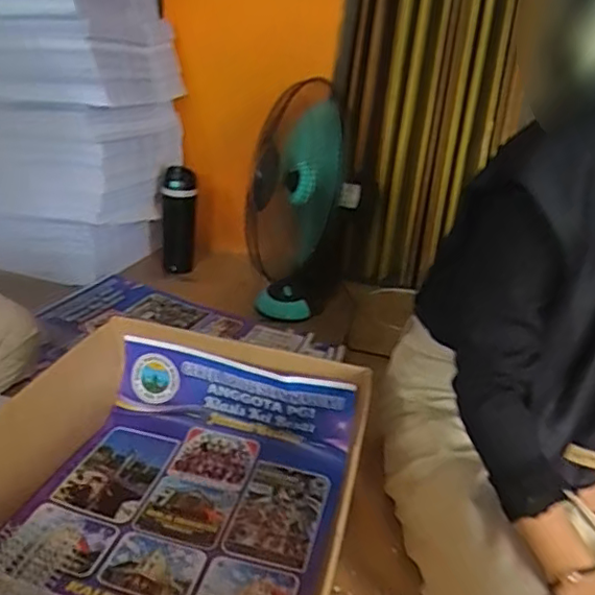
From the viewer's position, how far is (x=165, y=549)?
2.110 ft

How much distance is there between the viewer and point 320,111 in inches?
47.83

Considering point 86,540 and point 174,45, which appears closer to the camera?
point 86,540

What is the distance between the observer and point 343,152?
3.779ft

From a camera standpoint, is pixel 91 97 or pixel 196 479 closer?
pixel 196 479

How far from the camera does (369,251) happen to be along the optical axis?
1.499m

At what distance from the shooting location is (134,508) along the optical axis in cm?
68.5

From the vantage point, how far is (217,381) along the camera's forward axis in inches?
31.60

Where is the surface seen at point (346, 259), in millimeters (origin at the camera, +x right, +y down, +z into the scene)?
(121, -95, 1510)

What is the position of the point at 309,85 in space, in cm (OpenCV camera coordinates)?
(2.5, -44.1, 126.3)

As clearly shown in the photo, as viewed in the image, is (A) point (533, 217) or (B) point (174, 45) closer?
(A) point (533, 217)

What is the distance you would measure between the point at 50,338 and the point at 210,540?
2.085 ft

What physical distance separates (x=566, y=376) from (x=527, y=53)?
3.031ft

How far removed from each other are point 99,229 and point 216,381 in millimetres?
627

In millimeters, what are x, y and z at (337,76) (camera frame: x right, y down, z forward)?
(88, -482, 1326)

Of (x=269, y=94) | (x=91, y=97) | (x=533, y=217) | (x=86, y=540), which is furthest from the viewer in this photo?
(x=269, y=94)

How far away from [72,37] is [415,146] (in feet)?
2.418

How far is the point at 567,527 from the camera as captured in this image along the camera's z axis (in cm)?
55.0

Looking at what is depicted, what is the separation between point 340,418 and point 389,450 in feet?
0.290

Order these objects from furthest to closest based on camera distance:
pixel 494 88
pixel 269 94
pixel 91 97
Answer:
1. pixel 269 94
2. pixel 494 88
3. pixel 91 97

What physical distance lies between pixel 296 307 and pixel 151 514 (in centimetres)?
62.0

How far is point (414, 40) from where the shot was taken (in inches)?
51.53

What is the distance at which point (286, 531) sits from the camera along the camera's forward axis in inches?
26.52
